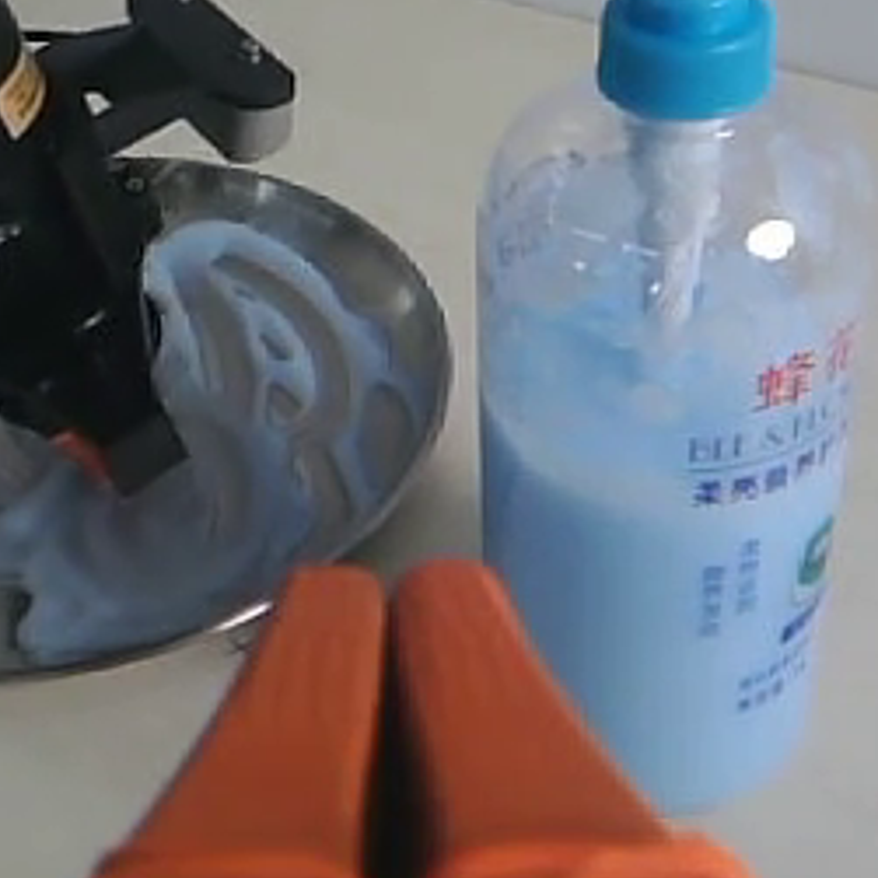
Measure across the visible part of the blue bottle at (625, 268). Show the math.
Real size ≈ 8.5 cm
Endpoints: (479, 254), (862, 293)
Size in the image = √((862 − 479)² + (293 − 254)²) = 385 px
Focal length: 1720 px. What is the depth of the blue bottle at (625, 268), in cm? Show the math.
Depth = focal length × real size / size in the image = 1720 × 8.5 / 385 = 38.0 cm
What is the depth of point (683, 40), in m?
0.350
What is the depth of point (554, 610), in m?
0.419
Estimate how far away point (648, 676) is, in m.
0.417
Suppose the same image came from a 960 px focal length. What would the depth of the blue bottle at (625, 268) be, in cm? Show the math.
Depth = focal length × real size / size in the image = 960 × 8.5 / 385 = 21.2 cm
